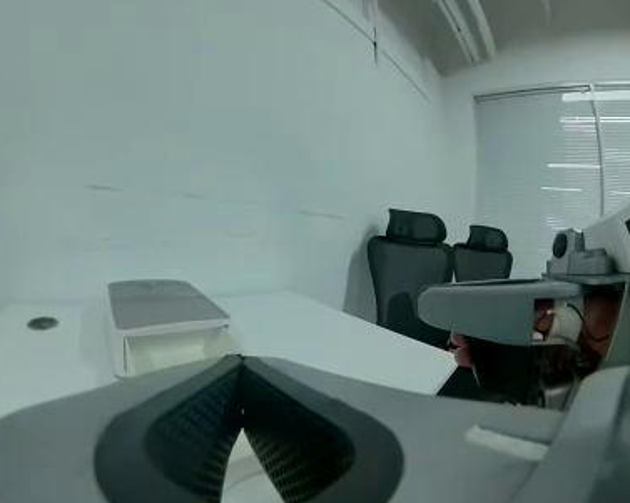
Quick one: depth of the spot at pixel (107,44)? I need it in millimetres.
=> Close to 377 mm.
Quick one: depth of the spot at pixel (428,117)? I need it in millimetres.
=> Close to 1868 mm.
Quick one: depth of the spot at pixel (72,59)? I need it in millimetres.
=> Close to 325 mm.
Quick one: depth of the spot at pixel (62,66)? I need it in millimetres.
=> Close to 311 mm.
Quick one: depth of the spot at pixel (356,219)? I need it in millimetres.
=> Close to 1245 mm.
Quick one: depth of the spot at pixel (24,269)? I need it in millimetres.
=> Close to 338 mm.
